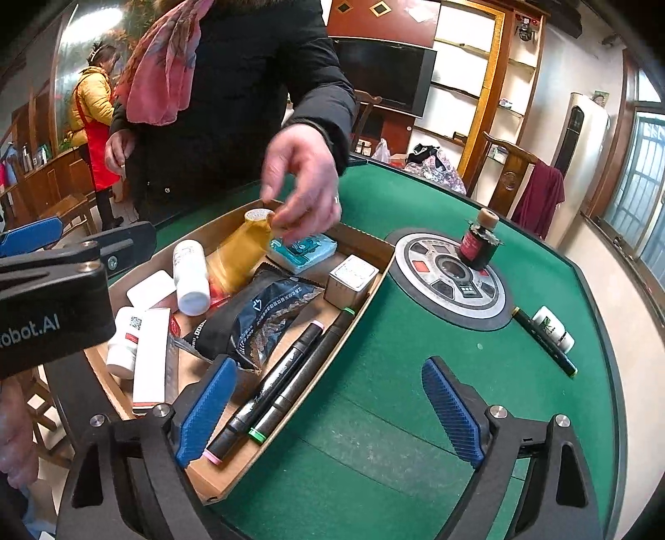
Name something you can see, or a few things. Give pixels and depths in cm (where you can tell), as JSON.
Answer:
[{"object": "black pouch", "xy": [258, 320], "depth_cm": 19.4}, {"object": "shallow cardboard box", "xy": [366, 308]}, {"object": "dark red bottle", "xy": [478, 241], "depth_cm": 33.4}, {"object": "gold packet", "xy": [241, 258], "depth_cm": 24.6}, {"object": "round grey dial plate", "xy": [453, 278], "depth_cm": 33.4}, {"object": "small white bottle", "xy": [553, 328]}]

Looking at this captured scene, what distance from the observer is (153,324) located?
172mm

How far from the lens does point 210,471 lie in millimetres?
127

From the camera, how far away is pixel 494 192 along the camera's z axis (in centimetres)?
105.6

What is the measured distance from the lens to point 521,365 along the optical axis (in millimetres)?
234

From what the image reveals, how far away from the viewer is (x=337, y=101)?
0.990ft

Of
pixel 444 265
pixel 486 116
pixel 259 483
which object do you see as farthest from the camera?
pixel 486 116

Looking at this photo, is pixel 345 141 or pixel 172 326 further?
pixel 345 141

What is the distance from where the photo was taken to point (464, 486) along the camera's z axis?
13.7 centimetres

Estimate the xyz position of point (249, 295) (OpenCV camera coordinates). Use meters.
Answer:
(-0.060, 0.006, 0.190)

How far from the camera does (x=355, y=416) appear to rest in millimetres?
182

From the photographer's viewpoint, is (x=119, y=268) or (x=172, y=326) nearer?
(x=119, y=268)

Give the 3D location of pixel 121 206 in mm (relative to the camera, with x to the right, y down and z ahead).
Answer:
(-1949, -758, 1724)

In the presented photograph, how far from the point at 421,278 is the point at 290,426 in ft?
0.80

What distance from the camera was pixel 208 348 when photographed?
0.540 feet

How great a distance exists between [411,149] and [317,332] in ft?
7.70

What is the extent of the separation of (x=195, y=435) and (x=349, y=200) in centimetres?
46.8

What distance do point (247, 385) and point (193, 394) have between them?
4.41 inches
